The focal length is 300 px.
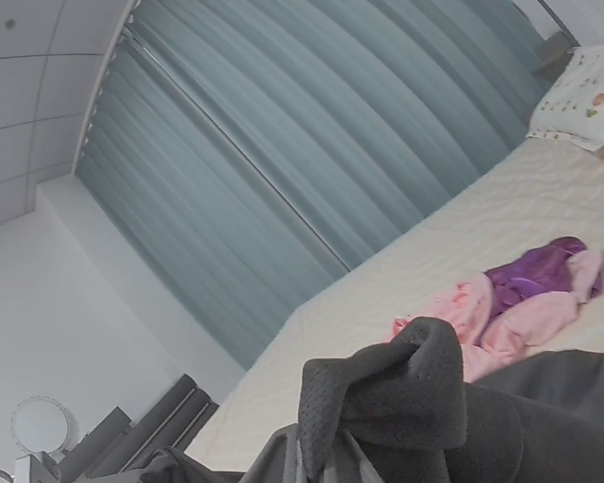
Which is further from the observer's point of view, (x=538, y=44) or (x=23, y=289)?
(x=23, y=289)

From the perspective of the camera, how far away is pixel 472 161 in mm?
1473

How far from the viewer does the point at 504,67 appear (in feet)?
4.084

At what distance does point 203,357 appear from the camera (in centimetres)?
265.3

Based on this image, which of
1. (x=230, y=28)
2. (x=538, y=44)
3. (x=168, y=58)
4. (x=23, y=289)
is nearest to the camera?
(x=538, y=44)

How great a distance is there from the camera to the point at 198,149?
2.095 meters

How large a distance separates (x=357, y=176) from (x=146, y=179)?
5.822 ft

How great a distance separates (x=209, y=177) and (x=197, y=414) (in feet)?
6.491

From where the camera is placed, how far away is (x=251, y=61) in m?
1.715

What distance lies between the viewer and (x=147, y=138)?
2.244m

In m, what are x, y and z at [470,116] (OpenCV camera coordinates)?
(0.866, -0.661, 1.397)

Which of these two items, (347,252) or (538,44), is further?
(347,252)

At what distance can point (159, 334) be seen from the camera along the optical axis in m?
2.502

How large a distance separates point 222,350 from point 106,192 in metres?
1.956

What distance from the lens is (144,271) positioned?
108.43 inches

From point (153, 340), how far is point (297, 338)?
1.831 metres

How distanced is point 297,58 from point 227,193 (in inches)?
40.22

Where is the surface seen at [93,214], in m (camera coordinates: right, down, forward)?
(-2.103, -0.306, 2.709)

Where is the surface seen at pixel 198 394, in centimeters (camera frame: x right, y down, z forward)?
(-92.8, 134.9, 240.3)

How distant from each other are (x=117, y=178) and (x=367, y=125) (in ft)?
7.444

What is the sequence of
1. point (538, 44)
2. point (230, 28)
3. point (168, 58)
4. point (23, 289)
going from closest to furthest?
1. point (538, 44)
2. point (230, 28)
3. point (168, 58)
4. point (23, 289)

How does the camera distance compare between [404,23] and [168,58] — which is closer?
[404,23]

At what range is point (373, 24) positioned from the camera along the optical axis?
55.17 inches
